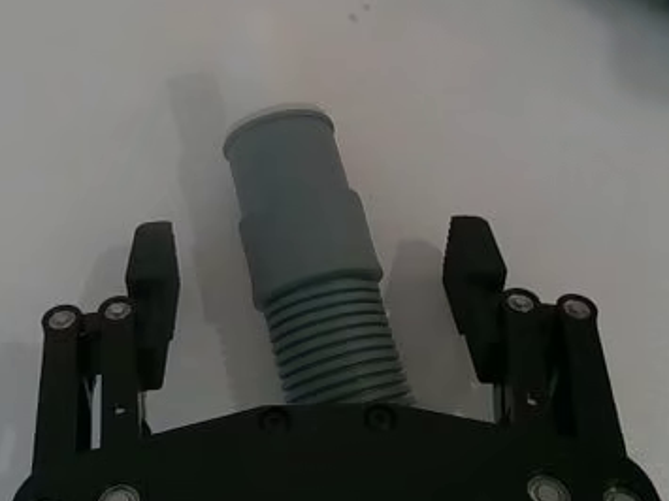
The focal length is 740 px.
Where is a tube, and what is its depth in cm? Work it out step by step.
Location: (325, 332)
Edge pixels: (252, 279), (374, 248)
Span in the image = √((374 - 252)² + (279 - 248)²) = 126 px
Actual span ≈ 2.3 cm
Depth = focal length × actual span / span in the image = 740 × 2.3 / 126 = 13.5 cm
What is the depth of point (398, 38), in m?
0.165
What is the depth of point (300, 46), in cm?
16.0
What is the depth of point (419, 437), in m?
0.090
